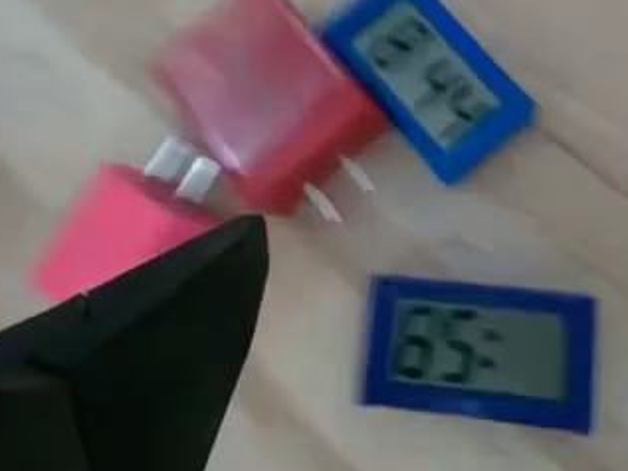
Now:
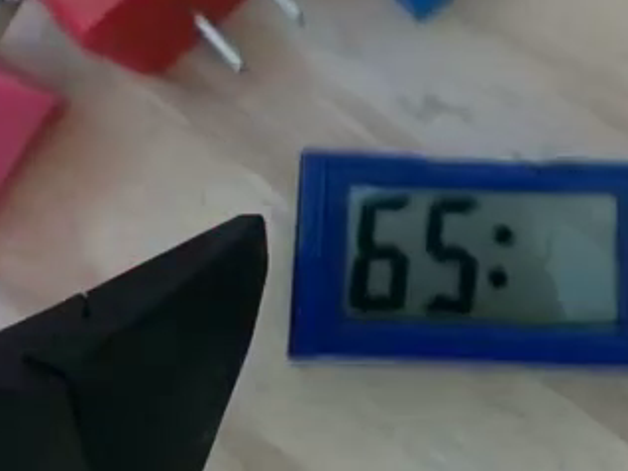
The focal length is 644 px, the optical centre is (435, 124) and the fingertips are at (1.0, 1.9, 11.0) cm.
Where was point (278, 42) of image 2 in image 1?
[362, 199]
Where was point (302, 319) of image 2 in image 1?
[365, 381]
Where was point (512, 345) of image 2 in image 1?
[494, 407]
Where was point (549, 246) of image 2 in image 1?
[519, 345]
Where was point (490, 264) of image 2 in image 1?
[481, 354]
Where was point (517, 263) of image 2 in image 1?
[499, 355]
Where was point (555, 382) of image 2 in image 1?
[524, 433]
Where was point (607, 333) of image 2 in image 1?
[553, 403]
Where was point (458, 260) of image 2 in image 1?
[461, 350]
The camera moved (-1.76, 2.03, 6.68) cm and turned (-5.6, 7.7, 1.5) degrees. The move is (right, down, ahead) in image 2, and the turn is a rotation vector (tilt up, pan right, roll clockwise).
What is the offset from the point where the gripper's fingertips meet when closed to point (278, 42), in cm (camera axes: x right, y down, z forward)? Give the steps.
Same point in image 1: (362, 199)
Lens distortion: small
With the camera's turn undone = (362, 199) rotated by (5.6, -7.7, -1.5) degrees = (274, 140)
Disparity in y = 140 − 42 = 98 px
Pixels from centre = 140 − 124 = 16 px
Depth = (focal length × move down − pixels from centre × move ahead) / disparity = (644 × 2.03 − 16 × 6.68) / 98 = (1307.32 − 106.88) / 98 = 1200.44 / 98 = 12.2 cm
Right of the camera = (x − centre x) × depth / focal length = (278 − 435) × 12.2 / 644 = -3.0 cm
Down from the camera = (y − centre y) × depth / focal length = (42 − 124) × 12.2 / 644 = -1.6 cm
From the fingertips = (right, down, depth) − fingertips = (-3.0, -1.6, 12.2) − (1.0, 1.9, 11.0) = (-4.0, -3.5, 1.2) cm
Would closing now pinch that exact spot? no
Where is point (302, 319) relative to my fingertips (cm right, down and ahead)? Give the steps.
Same point in image 1: (365, 381)
Lens distortion: small, but the parallax is too slight for a reliable depth
Depth by eye ≈ 10.3 cm
Right of the camera = (x − centre x) × depth / focal length = (302 − 435) × 10.3 / 644 = -2.1 cm
Down from the camera = (y − centre y) × depth / focal length = (319 − 124) × 10.3 / 644 = 3.1 cm
From the fingertips = (right, down, depth) − fingertips = (-2.1, 3.1, 10.3) − (1.0, 1.9, 11.0) = (-3.1, 1.2, -0.7) cm
Would closing now pinch that exact spot? maybe
